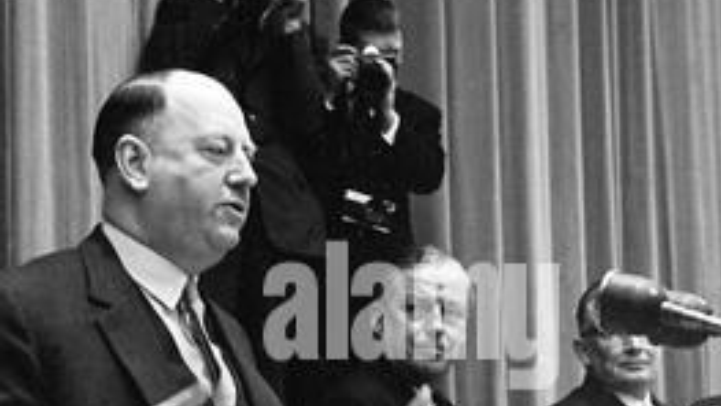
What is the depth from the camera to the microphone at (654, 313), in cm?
239.8
